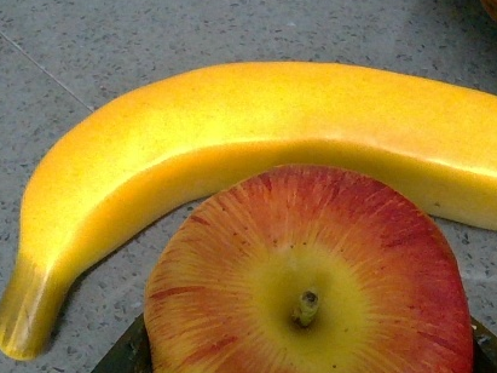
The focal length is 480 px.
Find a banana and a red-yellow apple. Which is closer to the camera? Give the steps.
Banana: pixel (481, 160), depth ≈ 13.3 cm
Red-yellow apple: pixel (306, 315), depth ≈ 7.8 cm
Comparison: 7.8 < 13.3
Closer to the camera: red-yellow apple
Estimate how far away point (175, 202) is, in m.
0.158
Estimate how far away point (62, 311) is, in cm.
15.6
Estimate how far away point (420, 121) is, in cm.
13.7
